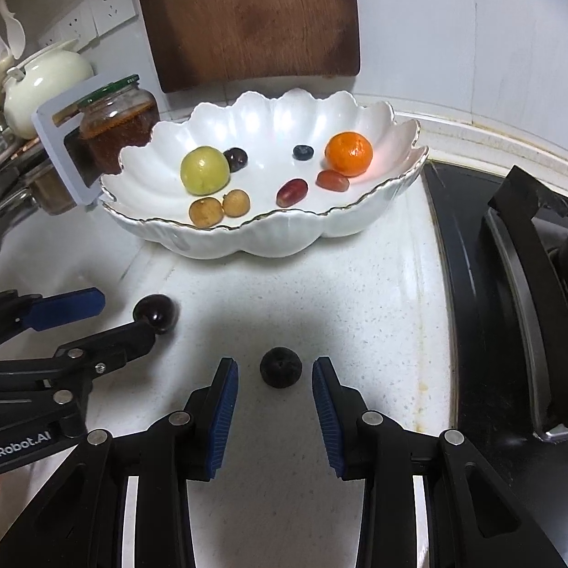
If a robot that mixes up left and right were told to grab the one on the right in this view, which of the dark glossy plum or the dull dark blueberry would it grab?
The dark glossy plum
When swapping the dull dark blueberry and the dark glossy plum, which object travels toward the right of the frame: the dull dark blueberry or the dark glossy plum?
The dark glossy plum
